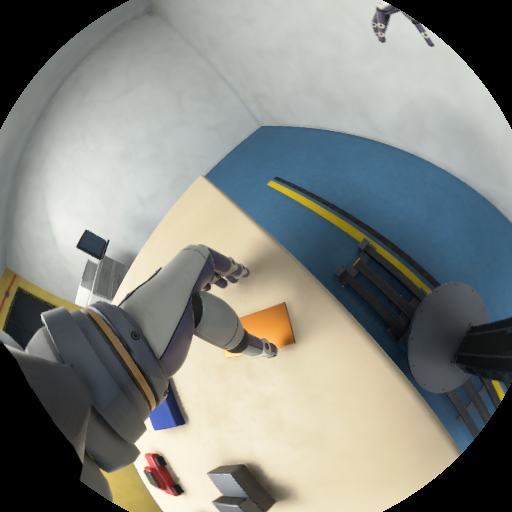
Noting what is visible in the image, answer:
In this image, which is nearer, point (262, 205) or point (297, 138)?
point (262, 205)

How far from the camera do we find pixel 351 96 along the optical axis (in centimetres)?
87.5

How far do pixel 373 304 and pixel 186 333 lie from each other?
3.024 ft

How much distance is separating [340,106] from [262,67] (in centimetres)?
106.7

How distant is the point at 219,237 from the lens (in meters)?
0.312

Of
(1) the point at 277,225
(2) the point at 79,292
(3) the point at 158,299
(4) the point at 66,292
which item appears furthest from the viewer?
(4) the point at 66,292

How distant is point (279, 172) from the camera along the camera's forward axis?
1614 millimetres

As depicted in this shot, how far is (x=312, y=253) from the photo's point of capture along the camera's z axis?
1.070 metres

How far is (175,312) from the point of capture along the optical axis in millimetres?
73

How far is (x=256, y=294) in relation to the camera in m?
0.219

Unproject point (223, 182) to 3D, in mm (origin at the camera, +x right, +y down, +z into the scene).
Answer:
(-442, -999, 2166)

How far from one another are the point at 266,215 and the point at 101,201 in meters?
2.748

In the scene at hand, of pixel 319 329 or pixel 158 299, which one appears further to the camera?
pixel 319 329

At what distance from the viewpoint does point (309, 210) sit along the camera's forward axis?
122.1 cm

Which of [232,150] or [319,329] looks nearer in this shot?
[319,329]

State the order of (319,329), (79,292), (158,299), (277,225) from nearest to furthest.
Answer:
(158,299) → (319,329) → (277,225) → (79,292)

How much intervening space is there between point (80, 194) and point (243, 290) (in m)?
3.331

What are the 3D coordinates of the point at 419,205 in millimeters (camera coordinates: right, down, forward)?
(1089, -337, 741)

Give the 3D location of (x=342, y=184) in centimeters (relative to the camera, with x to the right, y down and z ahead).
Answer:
(67.7, -55.9, 114.9)

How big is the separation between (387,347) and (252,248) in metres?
0.889

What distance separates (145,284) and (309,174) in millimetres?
1596

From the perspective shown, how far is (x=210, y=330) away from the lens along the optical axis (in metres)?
0.092

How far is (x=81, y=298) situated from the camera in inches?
58.66
